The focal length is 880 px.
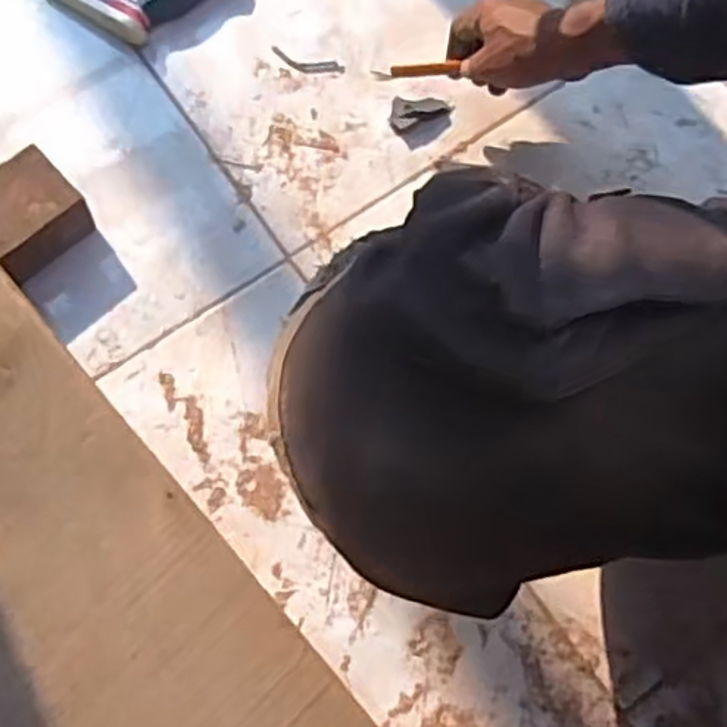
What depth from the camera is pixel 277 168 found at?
723 millimetres

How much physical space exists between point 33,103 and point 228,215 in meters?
0.22

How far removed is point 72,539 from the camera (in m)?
0.56

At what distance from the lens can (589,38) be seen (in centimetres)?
54.5

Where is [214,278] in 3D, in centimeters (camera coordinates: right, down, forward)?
(-11.9, -7.0, 69.9)

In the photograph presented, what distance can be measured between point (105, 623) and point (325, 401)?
34.2cm

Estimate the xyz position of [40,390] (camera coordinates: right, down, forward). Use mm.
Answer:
(-214, 15, 592)

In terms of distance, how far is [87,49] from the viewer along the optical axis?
0.77 meters

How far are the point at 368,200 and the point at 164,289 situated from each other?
0.588 ft

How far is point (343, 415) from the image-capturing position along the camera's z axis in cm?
26.8

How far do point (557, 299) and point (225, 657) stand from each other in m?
0.35

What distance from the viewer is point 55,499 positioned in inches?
22.45

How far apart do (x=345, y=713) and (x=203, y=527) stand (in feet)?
0.44

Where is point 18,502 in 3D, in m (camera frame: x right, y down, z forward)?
(-0.217, 0.085, 0.572)

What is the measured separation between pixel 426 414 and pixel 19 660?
1.292 ft

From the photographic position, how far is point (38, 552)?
56.1 cm

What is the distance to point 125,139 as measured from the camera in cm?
73.7

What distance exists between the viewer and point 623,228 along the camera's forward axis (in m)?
0.32
